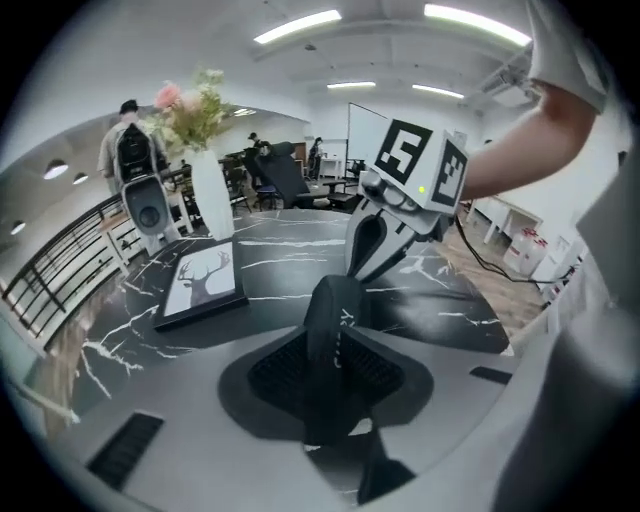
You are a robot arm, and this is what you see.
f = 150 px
Question: What is the distance between the camera and the spot at pixel x=289, y=124? Use feet. Leave out the unit.
Answer: 12.3

Question: How far is the spot at pixel x=199, y=337 from me, looking through this camera? Use feet. Leave out the unit.
Answer: 0.5

Question: Estimate how far from the lens the spot at pixel x=362, y=121 is. Use feet. Leave out the unit.
Answer: 6.4

